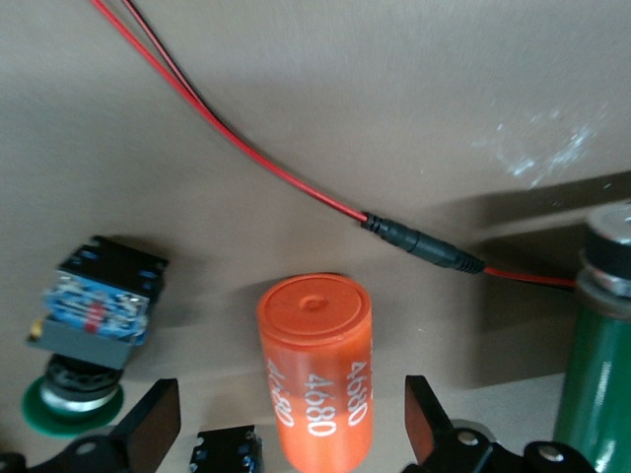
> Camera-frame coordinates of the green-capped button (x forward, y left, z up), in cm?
(14.7, 9.0, -3.9)
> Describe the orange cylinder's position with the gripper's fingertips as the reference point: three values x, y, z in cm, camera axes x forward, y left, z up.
(-2.4, -0.9, 1.5)
